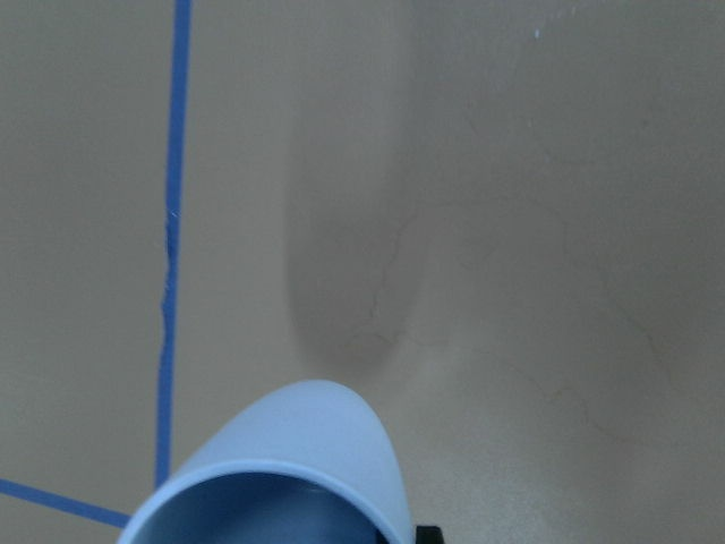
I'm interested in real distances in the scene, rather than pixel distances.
<question>Straight-line distance, the spot at pixel [189, 162] to the spot at pixel [466, 279]? Tell me briefly.</question>
<answer>approx 16.3 cm</answer>
<question>Compare the spot at pixel [466, 279] with the spot at pixel [40, 39]: which one is closer to the camera? Answer in a sentence.</question>
<answer>That's the spot at pixel [466, 279].</answer>
<question>The spot at pixel [189, 162] or the spot at pixel [595, 229], which one's closer? Tell me briefly.</question>
<answer>Going with the spot at pixel [595, 229].</answer>
<question>Tell me the distance from the viewpoint to the spot at pixel [637, 297]. Tell me briefly.</question>
<answer>24.2 cm.</answer>
<question>how far away is the spot at pixel [549, 121] from the camera in this shot
Tell me briefly.</question>
<answer>24.2 cm or so.</answer>
<question>How far apart are the spot at pixel [595, 229] and the spot at pixel [484, 486] in real space, point to point? Tell me briefly.</question>
<answer>Straight line: 14.1 cm.</answer>
